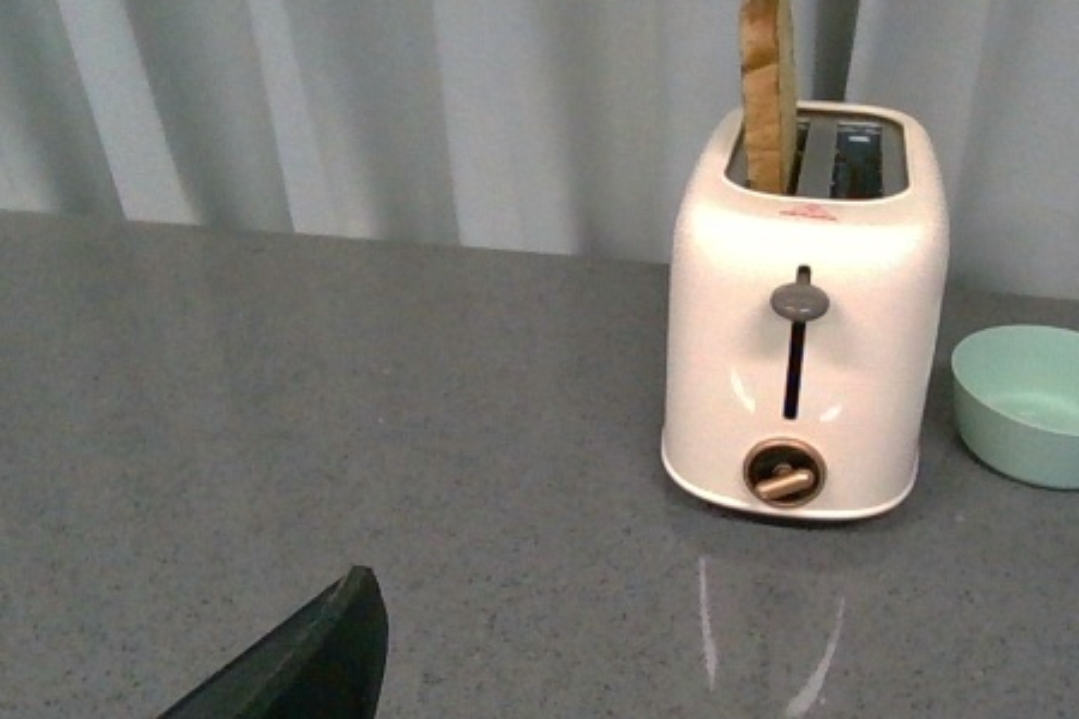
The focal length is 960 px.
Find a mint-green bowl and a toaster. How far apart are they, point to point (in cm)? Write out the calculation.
Mint-green bowl: at (1061, 406), depth ≈ 58.6 cm
Toaster: at (804, 291), depth ≈ 39.3 cm
Gap in the image plane ≈ 19.0 cm
Depth gap = 58.6 − 39.3 = 19.3 cm
Distance = √(gap in the image plane² + depth gap²) = √(19.0² + 19.3²) = 27.1 cm
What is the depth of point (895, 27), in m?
0.639
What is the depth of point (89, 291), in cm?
72.6
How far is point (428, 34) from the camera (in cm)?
71.0
